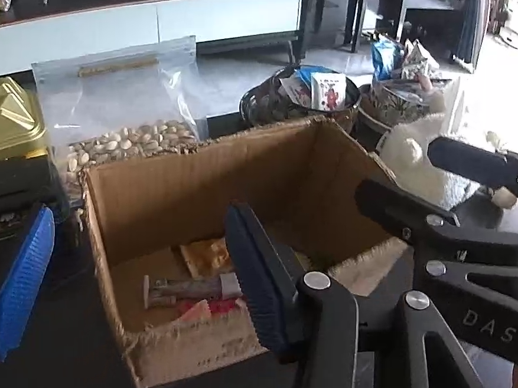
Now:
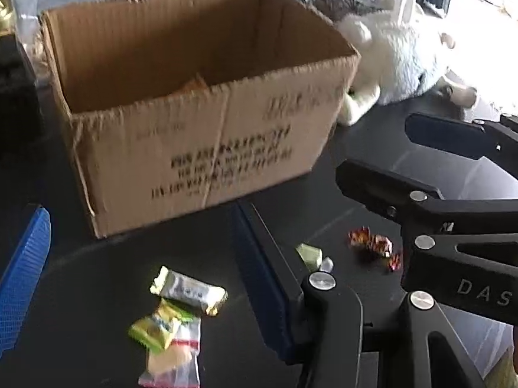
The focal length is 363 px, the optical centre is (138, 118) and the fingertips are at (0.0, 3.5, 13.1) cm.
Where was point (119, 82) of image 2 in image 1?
[161, 227]
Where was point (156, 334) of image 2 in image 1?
out of view
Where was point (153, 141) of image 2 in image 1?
[207, 340]
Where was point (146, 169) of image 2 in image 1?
[196, 353]
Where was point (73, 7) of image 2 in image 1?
[117, 165]
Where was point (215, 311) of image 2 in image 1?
out of view
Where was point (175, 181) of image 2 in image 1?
[223, 353]
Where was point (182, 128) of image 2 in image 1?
[238, 328]
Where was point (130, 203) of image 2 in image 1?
[176, 371]
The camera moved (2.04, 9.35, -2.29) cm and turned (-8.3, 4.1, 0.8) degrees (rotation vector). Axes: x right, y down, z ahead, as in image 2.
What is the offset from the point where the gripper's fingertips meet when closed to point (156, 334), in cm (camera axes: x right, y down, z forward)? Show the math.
Same point in image 1: out of view, so can't triangulate
Estimated depth ~ 23.0 cm
Right of the camera ~ 1.3 cm
Down from the camera ~ 15.7 cm
Offset = (right, down, depth) - fingertips = (1.3, 15.7, 23.0) - (0.0, 3.5, 13.1) = (1.3, 12.2, 9.9) cm
Would closing now pinch that exact spot? no
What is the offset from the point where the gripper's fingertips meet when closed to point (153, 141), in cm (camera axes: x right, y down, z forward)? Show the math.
Same point in image 1: (207, 340)
Lens distortion: too large to triangulate
Estimated depth ~ 23.6 cm
Right of the camera = (x - centre x) * depth / focal length = (153 - 138) * 23.6 / 363 = 1.0 cm
Down from the camera = (y - centre y) * depth / focal length = (141 - 118) * 23.6 / 363 = 1.5 cm
Offset = (right, down, depth) - fingertips = (1.0, 1.5, 23.6) - (0.0, 3.5, 13.1) = (1.0, -2.0, 10.5) cm
Would closing now pinch that exact spot? no
